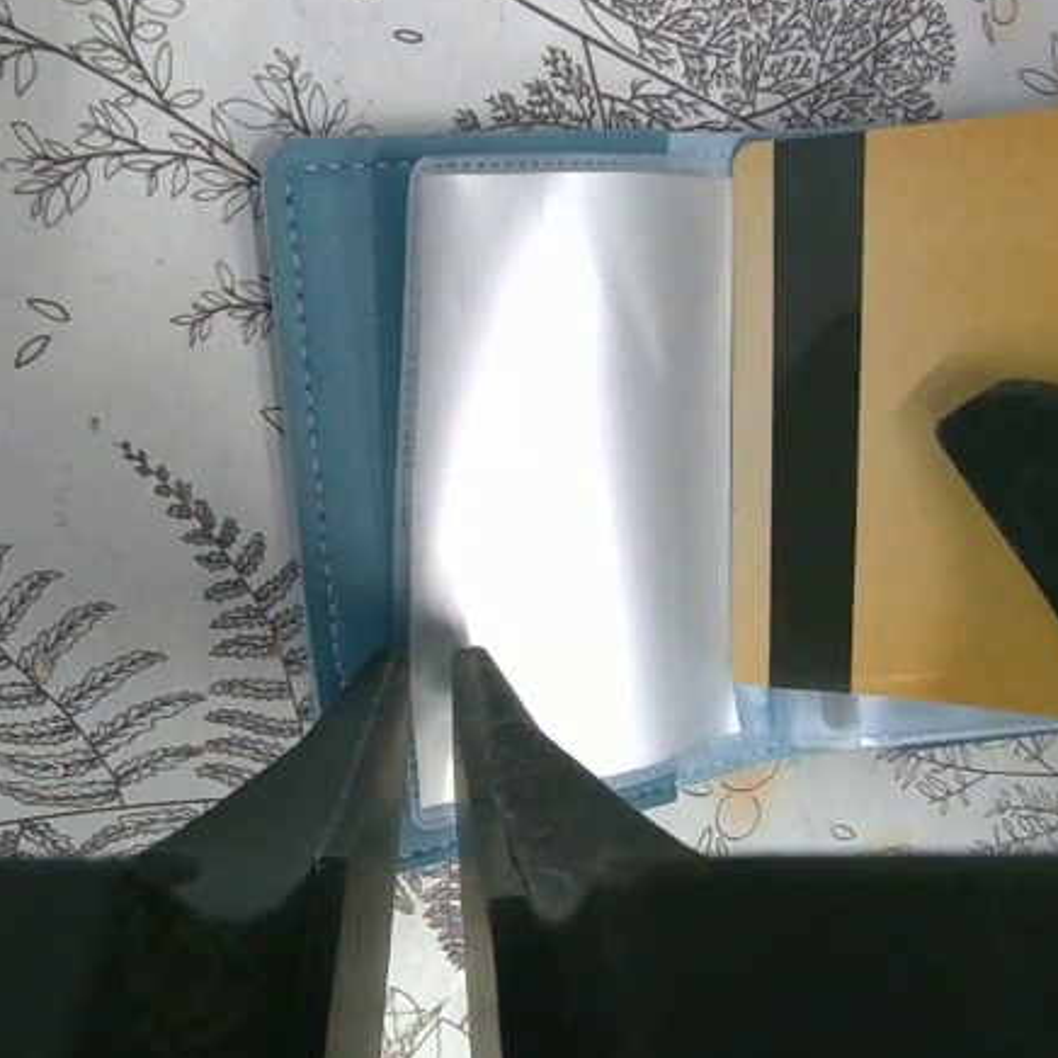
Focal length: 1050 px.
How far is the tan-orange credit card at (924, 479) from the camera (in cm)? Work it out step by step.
Actual size: about 8.3 cm
Opposite edges: (909, 697), (951, 123)
Size in pixels = sqrt((951 - 909)^2 + (697 - 123)^2) = 576 px
Distance = focal length * actual size / size in pixels = 1050 * 8.3 / 576 = 15.1 cm
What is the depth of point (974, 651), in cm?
15.4
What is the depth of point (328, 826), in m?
0.084
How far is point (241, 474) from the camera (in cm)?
14.0
